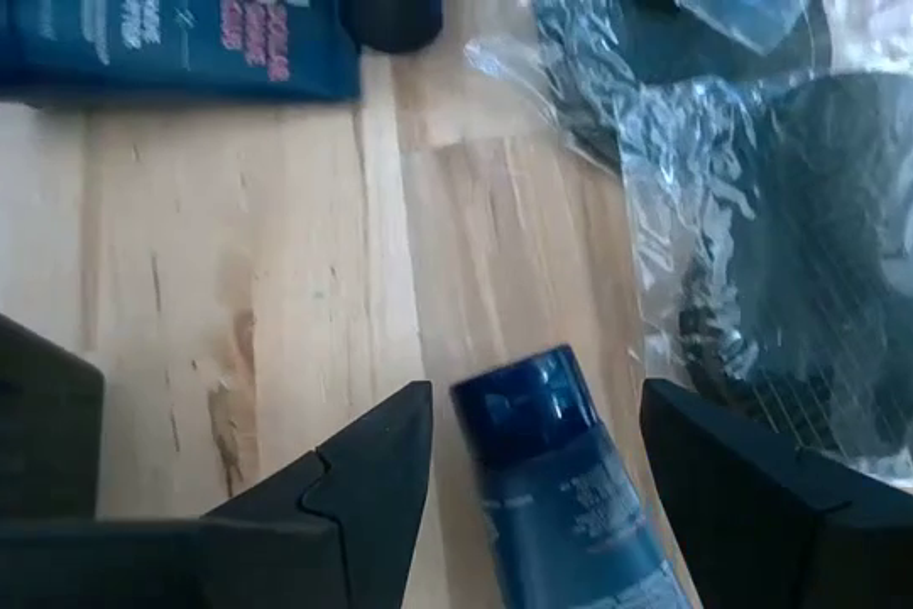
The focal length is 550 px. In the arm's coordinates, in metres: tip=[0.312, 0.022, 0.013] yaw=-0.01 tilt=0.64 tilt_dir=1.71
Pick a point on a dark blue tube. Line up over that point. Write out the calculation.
Dark blue tube: pixel (543, 464)
Where the gripper would land: (548, 397)
Error right in the picture ≈ -0.001 m
Error up in the picture ≈ -0.013 m
Picture right, in the arm's axes = (cos(yaw), sin(yaw)) = (cos(-0.01), sin(-0.01)) = (1.000, -0.010)
Picture up, in the arm's axes = (-sin(yaw), cos(yaw)) = (0.010, 1.000)
Move = error right * picture right + error up * picture up = -0.001 * (1.000, -0.010) + (-0.013) * (0.010, 1.000) = (-0.001, -0.013) m
New position = tip + move = (0.312, 0.022) + (-0.001, -0.013) = (0.311, 0.009) m
Distance to move = sqrt((-0.001)^2 + (-0.013)^2) = 0.013 m
Lined up to begin with (within 0.02 m)? 0.013 < 0.02, so yes
